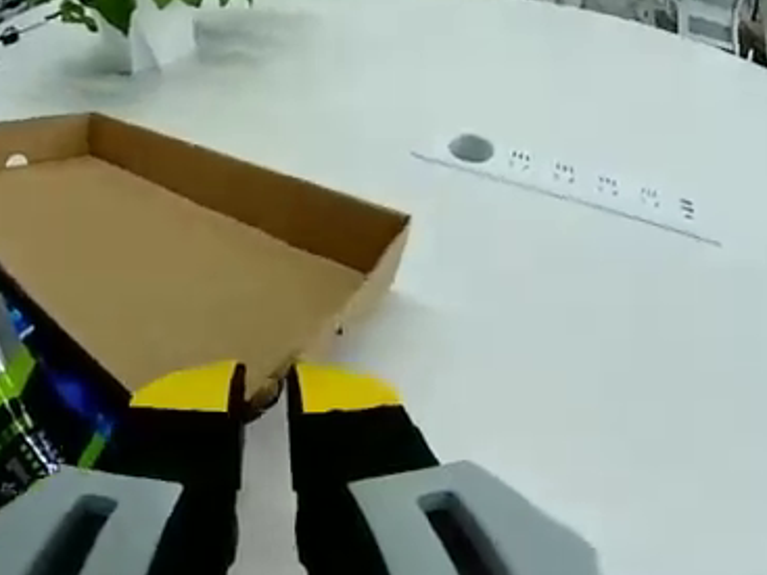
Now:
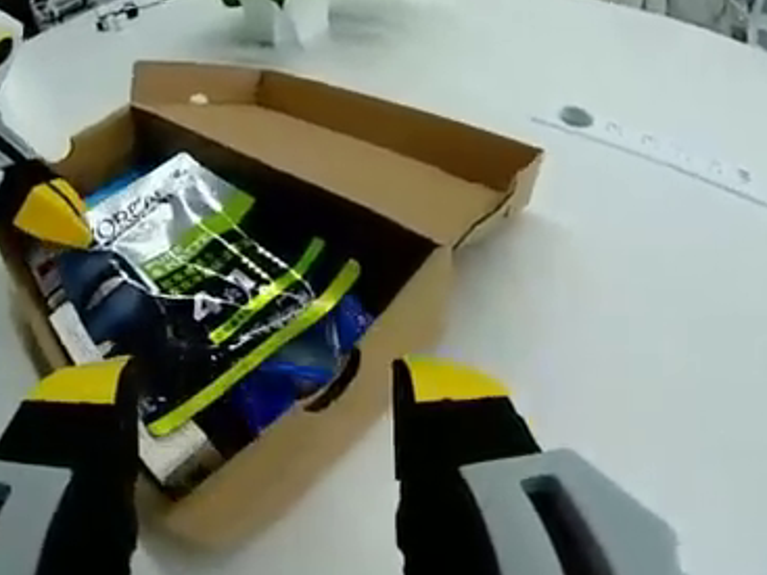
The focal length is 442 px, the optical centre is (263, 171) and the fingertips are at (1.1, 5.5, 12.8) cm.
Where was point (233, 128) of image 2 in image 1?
[49, 202]
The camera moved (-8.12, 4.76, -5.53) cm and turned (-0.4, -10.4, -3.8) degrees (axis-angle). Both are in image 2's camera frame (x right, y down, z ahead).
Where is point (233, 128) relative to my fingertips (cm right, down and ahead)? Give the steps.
Same point in image 1: (49, 202)
Lens distortion: too large to triangulate
Estimated depth ≈ 33.2 cm
Right of the camera = (x - centre x) * depth / focal length = (233 - 263) * 33.2 / 442 = -2.3 cm
Down from the camera = (y - centre y) * depth / focal length = (128 - 171) * 33.2 / 442 = -3.2 cm
Offset = (right, down, depth) - fingertips = (-2.3, -3.2, 33.2) - (1.1, 5.5, 12.8) = (-3.4, -8.7, 20.4) cm
Between the fingers? no
